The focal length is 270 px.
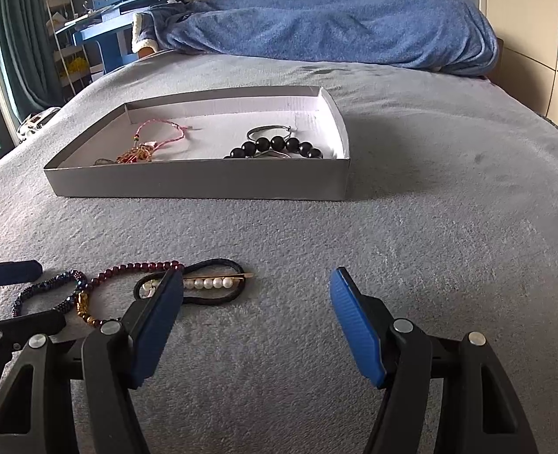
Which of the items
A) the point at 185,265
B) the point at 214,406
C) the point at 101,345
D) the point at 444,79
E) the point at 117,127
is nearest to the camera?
the point at 101,345

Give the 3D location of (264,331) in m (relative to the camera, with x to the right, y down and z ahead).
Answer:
(-0.007, 0.053, 0.130)

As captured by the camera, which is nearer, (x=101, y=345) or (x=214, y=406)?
(x=101, y=345)

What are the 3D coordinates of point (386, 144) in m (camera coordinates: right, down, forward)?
(0.122, -0.089, 0.275)

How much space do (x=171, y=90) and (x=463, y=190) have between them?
1.757 feet

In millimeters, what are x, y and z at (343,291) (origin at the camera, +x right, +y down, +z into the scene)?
(26, 26, 105)

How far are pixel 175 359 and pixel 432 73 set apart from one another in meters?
0.911

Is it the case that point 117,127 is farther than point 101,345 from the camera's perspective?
Yes

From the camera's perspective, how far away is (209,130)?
0.302 m

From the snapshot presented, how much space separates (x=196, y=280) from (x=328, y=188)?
4.40 inches

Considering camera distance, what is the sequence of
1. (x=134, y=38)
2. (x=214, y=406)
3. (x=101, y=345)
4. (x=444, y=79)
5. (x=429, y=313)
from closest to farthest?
1. (x=101, y=345)
2. (x=214, y=406)
3. (x=429, y=313)
4. (x=444, y=79)
5. (x=134, y=38)

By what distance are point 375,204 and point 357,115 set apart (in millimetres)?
197

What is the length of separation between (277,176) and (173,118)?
0.789 ft

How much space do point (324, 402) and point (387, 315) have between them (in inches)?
2.07

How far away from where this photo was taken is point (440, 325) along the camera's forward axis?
0.408 feet

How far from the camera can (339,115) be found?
0.241 meters

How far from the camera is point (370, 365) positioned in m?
0.072

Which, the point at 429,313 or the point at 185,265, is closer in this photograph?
the point at 429,313

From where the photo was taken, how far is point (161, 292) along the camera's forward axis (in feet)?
0.305

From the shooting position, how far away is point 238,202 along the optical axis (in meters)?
0.204

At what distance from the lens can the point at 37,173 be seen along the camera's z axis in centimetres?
25.9

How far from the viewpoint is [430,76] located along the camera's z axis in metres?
0.604

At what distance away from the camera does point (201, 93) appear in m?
0.321
